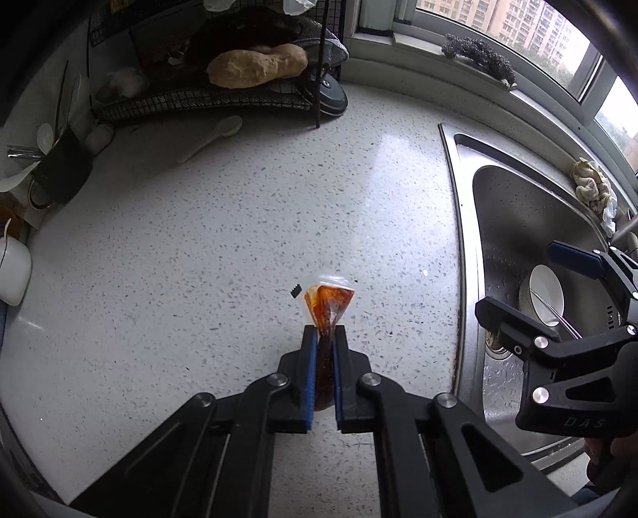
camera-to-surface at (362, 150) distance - 210 millimeters
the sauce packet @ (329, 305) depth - 118 millimeters
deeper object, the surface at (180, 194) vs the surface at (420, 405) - The surface at (180, 194)
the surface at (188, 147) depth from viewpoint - 208 millimeters
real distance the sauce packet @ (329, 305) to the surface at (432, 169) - 181 millimeters
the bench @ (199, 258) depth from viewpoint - 162 millimeters
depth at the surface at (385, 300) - 156 millimeters
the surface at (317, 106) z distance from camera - 196 millimeters
